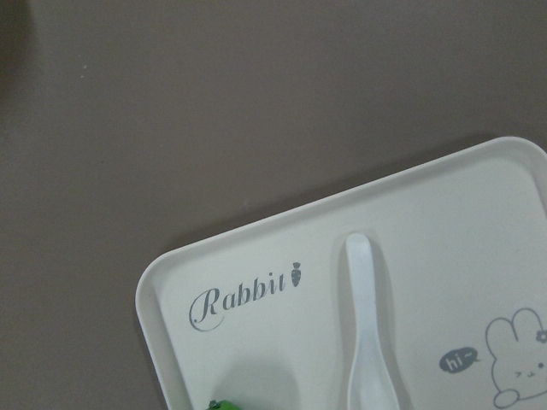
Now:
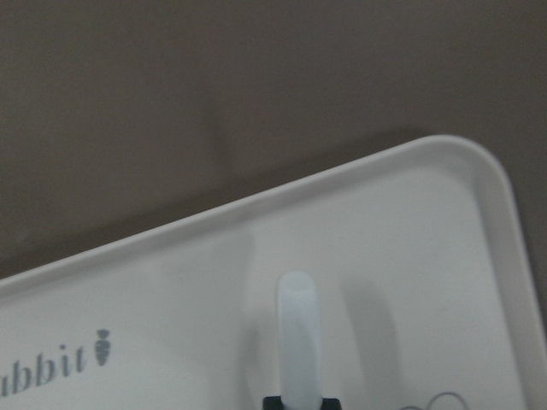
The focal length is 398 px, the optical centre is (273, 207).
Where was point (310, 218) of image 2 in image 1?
[426, 190]
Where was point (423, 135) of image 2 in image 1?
[496, 138]
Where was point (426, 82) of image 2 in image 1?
[496, 105]
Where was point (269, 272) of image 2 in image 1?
[401, 225]
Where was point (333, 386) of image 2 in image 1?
[444, 301]
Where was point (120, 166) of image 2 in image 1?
[308, 159]
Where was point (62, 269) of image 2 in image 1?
[275, 222]
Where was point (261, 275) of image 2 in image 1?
[396, 227]
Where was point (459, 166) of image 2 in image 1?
[520, 157]
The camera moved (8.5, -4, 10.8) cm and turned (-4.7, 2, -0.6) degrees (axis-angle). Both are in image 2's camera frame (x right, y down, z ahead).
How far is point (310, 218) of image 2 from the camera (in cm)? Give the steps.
In image 1: (426, 190)
Lens distortion: small
Corrected for the turn = (426, 190) rotated by (4.7, -2, 0.6) degrees = (412, 159)
Shift in x = 412 − 310 = 102 px
Pixels from centre = 412 − 273 = 139 px
Depth = (focal length × move right − pixels from centre × move ahead) / shift = (398 × 8.5 − 139 × 10.8) / 102 = (3383 − 1501.2) / 102 = 1881.8 / 102 = 18.4 cm
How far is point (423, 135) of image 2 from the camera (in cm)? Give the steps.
In image 1: (496, 138)
Lens distortion: small
Corrected for the turn = (496, 138) rotated by (4.7, -2, 0.6) degrees = (483, 108)
Shift in x = 483 − 423 = 60 px
Pixels from centre = 483 − 273 = 210 px
Depth = (focal length × move right − pixels from centre × move ahead) / shift = (398 × 8.5 − 210 × 10.8) / 60 = (3383 − 2268) / 60 = 1115 / 60 = 18.6 cm
